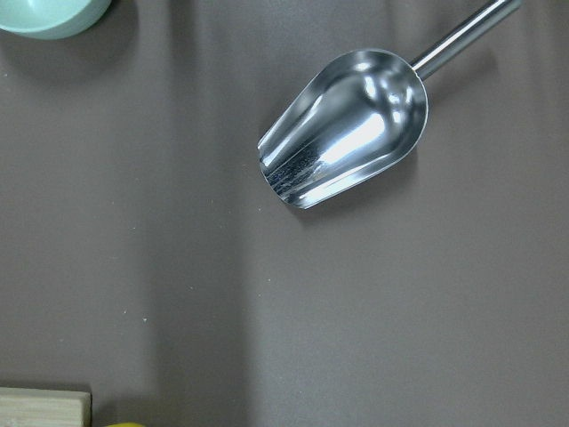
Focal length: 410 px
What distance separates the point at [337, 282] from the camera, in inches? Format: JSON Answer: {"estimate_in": 14.5}
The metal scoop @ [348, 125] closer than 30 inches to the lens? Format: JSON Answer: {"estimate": true}
